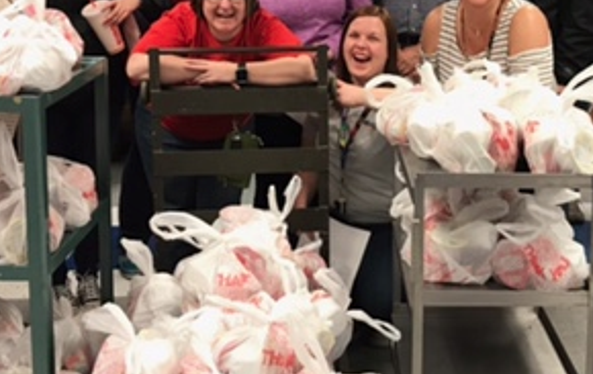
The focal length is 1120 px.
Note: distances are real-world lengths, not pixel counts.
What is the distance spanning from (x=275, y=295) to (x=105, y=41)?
130 centimetres

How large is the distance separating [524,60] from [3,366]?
5.04ft

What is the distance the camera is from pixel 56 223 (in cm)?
252

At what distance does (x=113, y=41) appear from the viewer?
3.51m

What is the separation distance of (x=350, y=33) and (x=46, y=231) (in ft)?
3.67

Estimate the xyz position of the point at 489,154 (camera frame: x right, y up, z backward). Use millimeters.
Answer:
(417, 70, -2391)

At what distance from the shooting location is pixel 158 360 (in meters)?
2.31

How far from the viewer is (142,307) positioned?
260 cm

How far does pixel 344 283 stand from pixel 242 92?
23.6 inches

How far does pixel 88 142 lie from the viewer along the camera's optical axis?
3598 mm

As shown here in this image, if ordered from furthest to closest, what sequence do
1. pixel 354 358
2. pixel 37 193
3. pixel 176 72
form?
pixel 354 358
pixel 176 72
pixel 37 193

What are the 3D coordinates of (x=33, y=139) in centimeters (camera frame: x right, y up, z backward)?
(-54, 10, -235)

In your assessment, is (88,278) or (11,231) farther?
(88,278)

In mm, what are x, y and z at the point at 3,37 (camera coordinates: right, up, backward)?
(-616, 315, -2381)

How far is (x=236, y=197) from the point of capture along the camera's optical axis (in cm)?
363

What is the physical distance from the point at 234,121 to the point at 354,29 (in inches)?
17.3

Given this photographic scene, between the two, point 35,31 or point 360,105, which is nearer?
point 35,31

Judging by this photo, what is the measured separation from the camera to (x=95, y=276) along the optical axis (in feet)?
12.4

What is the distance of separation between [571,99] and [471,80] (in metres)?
0.25

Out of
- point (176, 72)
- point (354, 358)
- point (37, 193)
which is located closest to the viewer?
point (37, 193)

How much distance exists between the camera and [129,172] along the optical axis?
13.4 feet

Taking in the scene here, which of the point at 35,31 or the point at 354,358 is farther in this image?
the point at 354,358

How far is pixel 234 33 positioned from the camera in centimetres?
309
